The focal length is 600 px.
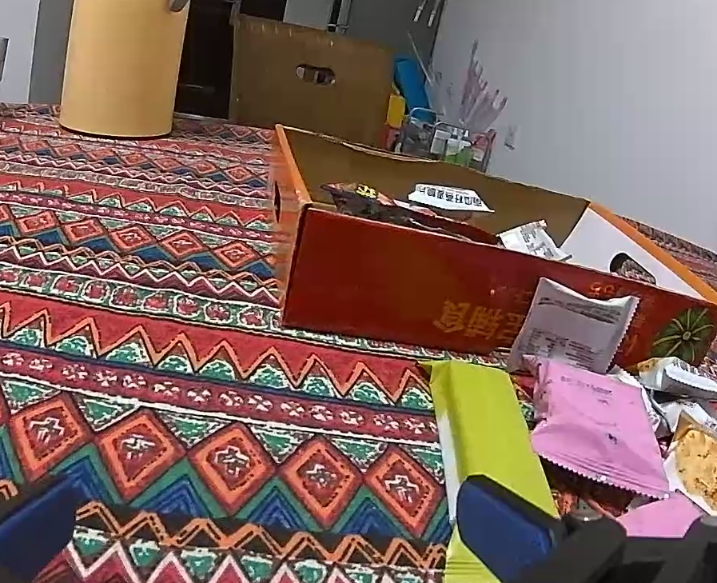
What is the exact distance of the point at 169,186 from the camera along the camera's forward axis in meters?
0.501

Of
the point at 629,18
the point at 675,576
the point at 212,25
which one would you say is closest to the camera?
the point at 675,576

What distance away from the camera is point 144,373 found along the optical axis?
255 mm

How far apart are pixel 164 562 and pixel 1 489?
6.3cm

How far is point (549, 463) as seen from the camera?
269 mm

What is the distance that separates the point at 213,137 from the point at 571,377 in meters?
0.577

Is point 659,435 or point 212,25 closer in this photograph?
point 659,435

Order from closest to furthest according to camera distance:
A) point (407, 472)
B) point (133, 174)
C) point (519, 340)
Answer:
point (407, 472), point (519, 340), point (133, 174)

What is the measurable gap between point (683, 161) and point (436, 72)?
1.979 meters

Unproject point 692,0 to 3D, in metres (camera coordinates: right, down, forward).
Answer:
(0.852, -0.720, 1.185)

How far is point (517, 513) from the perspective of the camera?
0.379 feet

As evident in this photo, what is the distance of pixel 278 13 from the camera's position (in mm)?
4474

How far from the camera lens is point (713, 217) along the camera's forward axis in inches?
44.23

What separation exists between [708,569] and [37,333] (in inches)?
10.97

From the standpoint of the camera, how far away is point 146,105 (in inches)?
25.01

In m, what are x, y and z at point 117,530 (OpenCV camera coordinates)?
(-0.077, 0.078, 0.172)

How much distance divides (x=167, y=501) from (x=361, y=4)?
10.399ft

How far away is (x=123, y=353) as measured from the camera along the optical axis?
262 mm

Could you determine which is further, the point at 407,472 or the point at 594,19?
the point at 594,19

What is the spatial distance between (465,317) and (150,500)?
211mm

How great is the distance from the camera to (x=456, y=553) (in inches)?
7.71

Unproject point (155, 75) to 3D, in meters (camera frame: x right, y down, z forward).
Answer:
(-0.224, -0.251, 0.626)

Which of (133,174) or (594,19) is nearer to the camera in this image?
(133,174)
